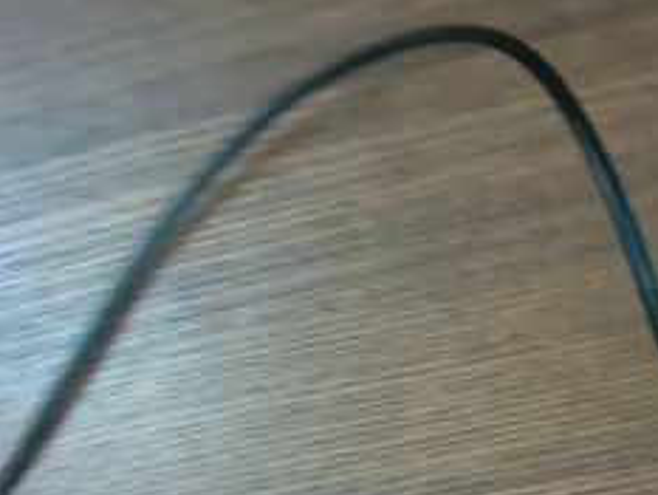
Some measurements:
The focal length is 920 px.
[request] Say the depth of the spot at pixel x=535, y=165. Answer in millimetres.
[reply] Approx. 206 millimetres
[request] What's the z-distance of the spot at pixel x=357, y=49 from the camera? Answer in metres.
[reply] Approx. 0.219 metres
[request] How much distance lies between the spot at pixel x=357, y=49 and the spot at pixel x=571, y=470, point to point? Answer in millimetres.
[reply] Approx. 110 millimetres
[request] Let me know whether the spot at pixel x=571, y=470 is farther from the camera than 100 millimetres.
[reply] Yep
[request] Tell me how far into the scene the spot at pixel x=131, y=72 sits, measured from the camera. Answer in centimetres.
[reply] Approx. 23.7 centimetres
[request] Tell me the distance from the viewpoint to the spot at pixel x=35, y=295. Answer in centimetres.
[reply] Approx. 24.5 centimetres
